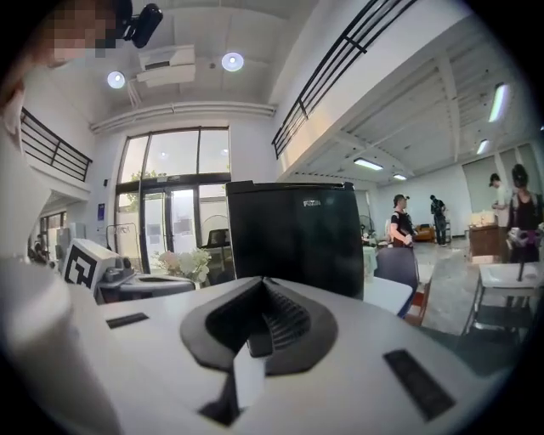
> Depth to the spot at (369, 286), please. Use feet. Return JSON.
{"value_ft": 1.7}
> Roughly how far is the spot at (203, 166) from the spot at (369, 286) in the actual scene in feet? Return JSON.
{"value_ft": 12.9}
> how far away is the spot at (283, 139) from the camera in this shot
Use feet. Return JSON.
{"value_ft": 9.9}
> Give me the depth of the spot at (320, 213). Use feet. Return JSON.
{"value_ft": 1.0}
